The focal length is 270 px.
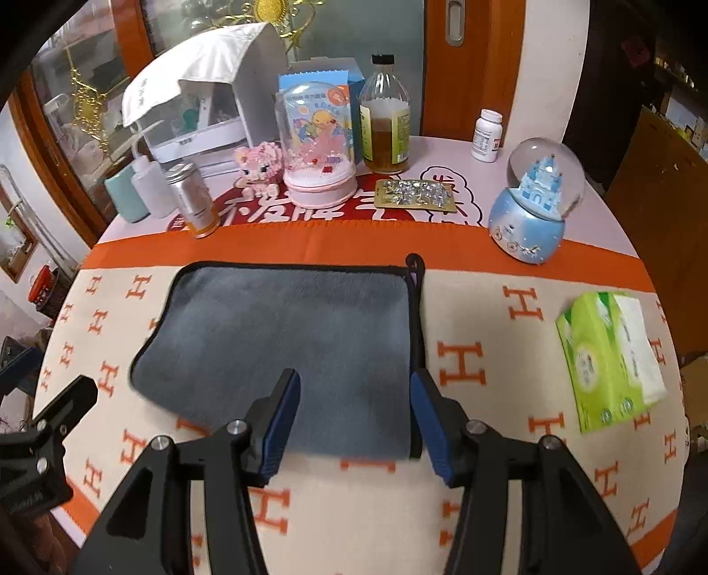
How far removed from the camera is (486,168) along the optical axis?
1.372 feet

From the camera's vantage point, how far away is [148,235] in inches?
15.08

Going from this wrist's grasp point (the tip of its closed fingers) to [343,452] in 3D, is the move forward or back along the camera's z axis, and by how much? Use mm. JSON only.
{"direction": "forward", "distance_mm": 59}

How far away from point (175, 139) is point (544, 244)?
0.62 m

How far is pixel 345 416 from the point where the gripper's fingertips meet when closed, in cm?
9.0

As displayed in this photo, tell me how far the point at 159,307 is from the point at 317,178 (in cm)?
27.7

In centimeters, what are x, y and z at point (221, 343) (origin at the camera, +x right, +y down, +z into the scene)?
(-13.6, 4.0, 25.0)

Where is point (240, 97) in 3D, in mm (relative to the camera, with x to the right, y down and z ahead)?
(-190, -342, 321)

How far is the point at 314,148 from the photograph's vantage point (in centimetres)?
31.8

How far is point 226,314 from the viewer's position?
0.27 m

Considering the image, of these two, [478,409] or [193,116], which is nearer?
[478,409]

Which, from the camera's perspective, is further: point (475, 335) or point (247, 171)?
point (247, 171)

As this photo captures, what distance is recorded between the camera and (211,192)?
1.407 feet

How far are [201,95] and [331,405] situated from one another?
20.12 inches

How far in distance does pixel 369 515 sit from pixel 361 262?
0.26m

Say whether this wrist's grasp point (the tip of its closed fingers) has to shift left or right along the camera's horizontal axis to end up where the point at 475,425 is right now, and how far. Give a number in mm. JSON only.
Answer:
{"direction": "right", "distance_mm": 39}

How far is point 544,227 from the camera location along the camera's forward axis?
24.2 cm

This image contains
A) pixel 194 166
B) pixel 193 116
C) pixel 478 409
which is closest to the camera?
pixel 478 409

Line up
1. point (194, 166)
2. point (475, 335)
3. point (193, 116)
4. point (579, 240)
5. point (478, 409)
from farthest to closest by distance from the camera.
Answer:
point (193, 116)
point (579, 240)
point (194, 166)
point (475, 335)
point (478, 409)

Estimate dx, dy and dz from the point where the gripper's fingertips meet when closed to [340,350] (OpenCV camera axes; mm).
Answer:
(-14, 5, 109)

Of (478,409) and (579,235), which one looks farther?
(579,235)

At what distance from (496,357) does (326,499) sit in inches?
8.01

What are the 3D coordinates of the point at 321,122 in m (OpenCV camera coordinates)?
(-0.043, -0.237, 0.293)

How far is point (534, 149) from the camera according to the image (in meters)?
0.21

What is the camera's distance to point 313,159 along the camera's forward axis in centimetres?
33.0

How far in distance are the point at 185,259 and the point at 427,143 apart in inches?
19.29

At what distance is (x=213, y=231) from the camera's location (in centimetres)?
35.7
